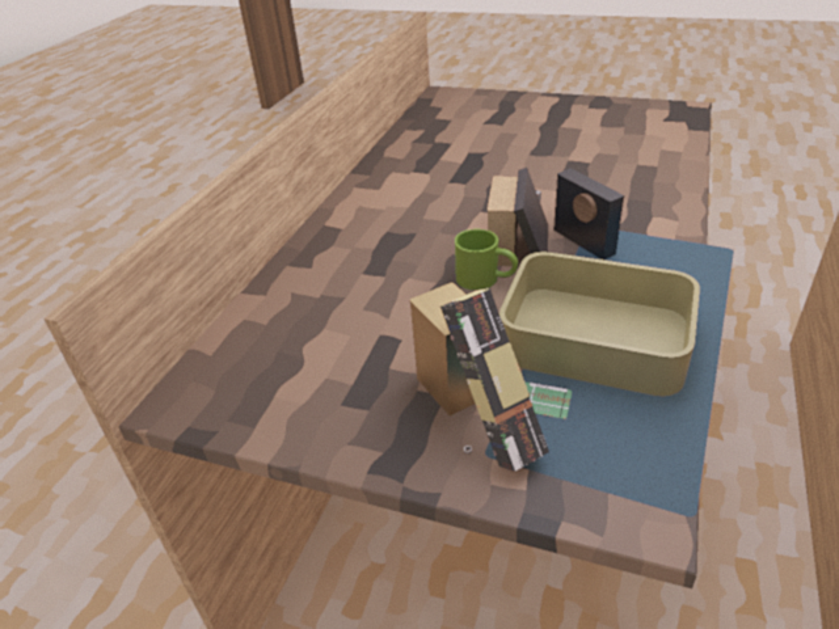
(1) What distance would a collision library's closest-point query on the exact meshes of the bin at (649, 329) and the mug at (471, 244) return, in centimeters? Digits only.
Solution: 2.1
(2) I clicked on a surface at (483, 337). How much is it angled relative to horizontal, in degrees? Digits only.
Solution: 54
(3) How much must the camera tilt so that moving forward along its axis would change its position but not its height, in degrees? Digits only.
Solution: 38
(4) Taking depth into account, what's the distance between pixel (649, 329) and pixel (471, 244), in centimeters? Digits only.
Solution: 32.1
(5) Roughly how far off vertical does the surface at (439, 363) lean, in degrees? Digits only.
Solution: 0
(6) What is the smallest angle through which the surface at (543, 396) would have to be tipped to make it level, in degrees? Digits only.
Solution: 0
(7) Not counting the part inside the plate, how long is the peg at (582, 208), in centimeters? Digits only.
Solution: 0.8
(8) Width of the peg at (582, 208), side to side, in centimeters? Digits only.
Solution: 4.7
